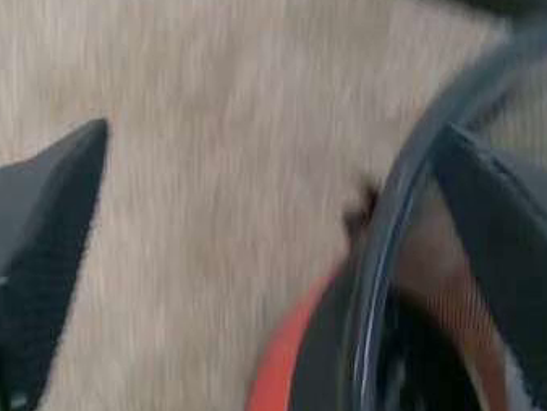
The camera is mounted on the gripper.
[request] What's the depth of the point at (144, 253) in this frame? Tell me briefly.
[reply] From the viewpoint of this photo, the point at (144, 253) is 410 mm away.
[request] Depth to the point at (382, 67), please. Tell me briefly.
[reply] Along the camera's viewing axis, the point at (382, 67) is 497 mm out.
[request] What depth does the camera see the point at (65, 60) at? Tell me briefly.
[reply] In this image, the depth of the point at (65, 60) is roughly 427 mm.
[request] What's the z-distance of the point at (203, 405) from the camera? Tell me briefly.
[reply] The depth of the point at (203, 405) is 397 mm.
